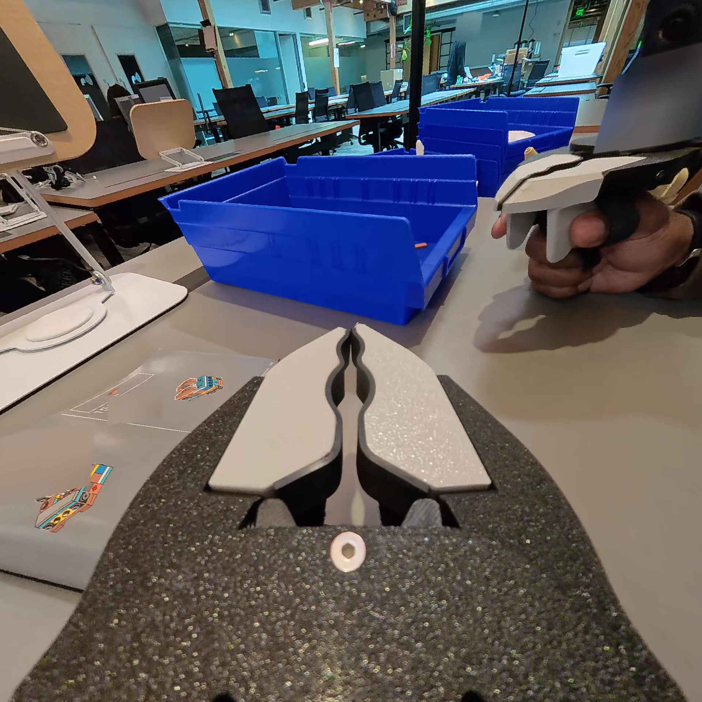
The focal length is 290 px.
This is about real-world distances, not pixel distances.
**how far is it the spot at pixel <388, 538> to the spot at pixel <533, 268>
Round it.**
29 cm

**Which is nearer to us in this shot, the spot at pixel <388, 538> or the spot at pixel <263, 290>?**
the spot at pixel <388, 538>

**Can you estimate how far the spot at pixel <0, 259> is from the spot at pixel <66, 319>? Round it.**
143 cm

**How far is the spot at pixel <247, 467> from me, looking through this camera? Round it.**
7 cm

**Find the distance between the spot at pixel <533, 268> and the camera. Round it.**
27 cm

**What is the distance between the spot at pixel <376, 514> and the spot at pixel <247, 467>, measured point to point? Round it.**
12 cm

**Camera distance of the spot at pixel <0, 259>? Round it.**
119 cm

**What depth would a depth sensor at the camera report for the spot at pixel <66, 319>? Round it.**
32 cm

